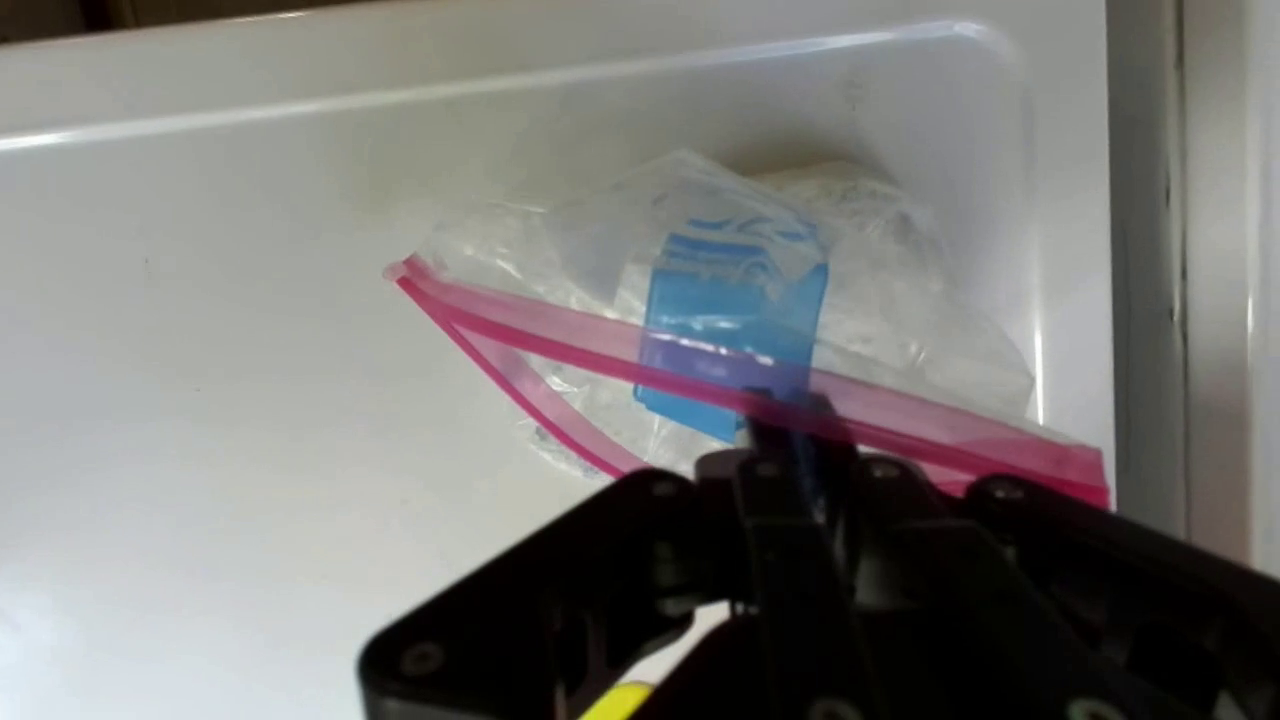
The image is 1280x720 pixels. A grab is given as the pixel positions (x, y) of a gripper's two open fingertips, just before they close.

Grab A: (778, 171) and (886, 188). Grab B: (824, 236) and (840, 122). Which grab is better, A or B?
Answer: B

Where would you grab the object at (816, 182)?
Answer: [[832, 209], [839, 150]]

